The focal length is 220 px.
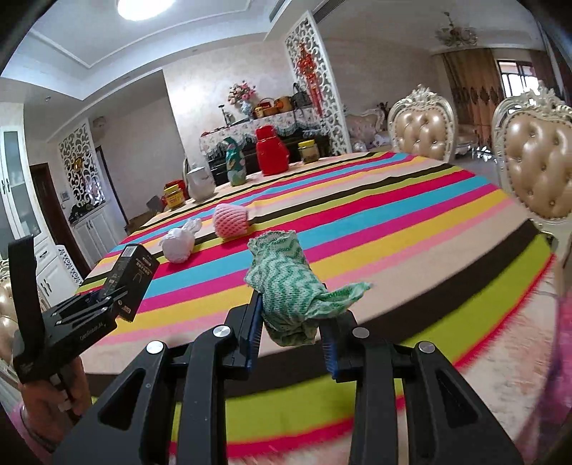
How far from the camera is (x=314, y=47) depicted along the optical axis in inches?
75.57

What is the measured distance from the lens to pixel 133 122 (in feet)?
9.410

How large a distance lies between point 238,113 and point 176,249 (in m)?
2.812

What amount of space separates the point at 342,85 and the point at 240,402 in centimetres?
390.4

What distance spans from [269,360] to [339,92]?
3775 mm

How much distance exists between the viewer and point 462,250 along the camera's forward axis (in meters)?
0.233

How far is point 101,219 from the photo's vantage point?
2.476m

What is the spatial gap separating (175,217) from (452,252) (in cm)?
90.0

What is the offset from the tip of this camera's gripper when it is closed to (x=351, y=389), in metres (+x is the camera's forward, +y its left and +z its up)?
(0.009, -0.049, -0.084)

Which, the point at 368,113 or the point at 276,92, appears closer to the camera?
the point at 276,92

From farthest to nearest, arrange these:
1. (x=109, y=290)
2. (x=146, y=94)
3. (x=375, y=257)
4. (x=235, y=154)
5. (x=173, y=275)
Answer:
(x=146, y=94)
(x=235, y=154)
(x=173, y=275)
(x=375, y=257)
(x=109, y=290)

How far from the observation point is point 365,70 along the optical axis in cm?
287.7

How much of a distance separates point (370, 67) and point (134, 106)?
430.0 cm

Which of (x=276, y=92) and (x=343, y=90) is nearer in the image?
(x=276, y=92)

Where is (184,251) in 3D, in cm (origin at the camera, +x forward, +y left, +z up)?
(41.7, 21.2, -3.2)

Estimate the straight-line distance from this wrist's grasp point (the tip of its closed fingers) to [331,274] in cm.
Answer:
15.9

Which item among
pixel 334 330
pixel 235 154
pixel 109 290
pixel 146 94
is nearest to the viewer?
pixel 334 330

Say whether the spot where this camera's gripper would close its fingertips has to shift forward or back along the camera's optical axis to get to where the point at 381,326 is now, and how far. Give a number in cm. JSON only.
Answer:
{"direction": "forward", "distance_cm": 5.7}

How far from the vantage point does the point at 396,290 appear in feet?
0.721

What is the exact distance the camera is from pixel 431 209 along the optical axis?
35.5 cm

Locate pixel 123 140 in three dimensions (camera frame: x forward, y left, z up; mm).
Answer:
(2942, 3045, 1771)

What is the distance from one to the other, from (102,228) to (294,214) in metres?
3.523

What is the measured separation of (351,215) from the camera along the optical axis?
0.417 metres

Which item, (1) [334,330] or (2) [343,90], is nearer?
(1) [334,330]

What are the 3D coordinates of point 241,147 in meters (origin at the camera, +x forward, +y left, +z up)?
(2.537, 0.583, 1.098)

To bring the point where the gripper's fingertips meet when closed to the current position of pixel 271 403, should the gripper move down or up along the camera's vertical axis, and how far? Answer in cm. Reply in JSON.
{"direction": "down", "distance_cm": 10.1}

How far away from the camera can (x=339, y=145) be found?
2534 millimetres
